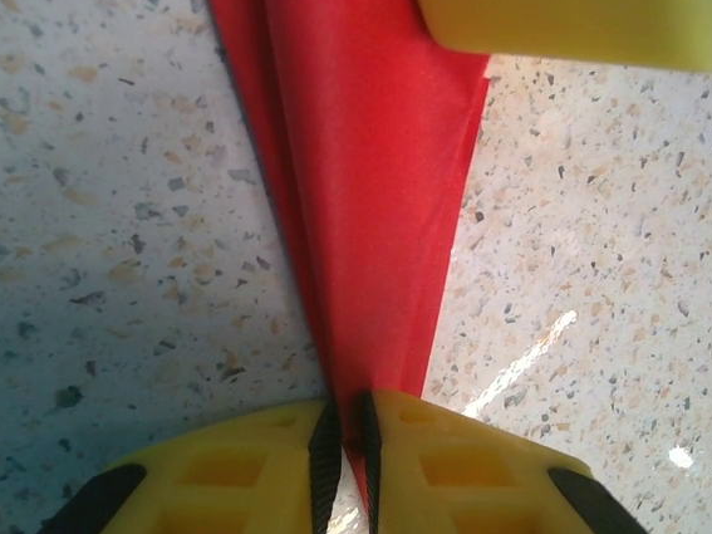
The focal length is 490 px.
Query: To aim at the red paper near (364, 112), where should the TCP go, across and up or down? Round it. Tell me briefly.
Result: 0cm right and 6cm up, roughly.
Query: how much further forward from fingertips to the red paper
Round it. Tell me briefly.
Result: Roughly 1cm ahead of the tips.
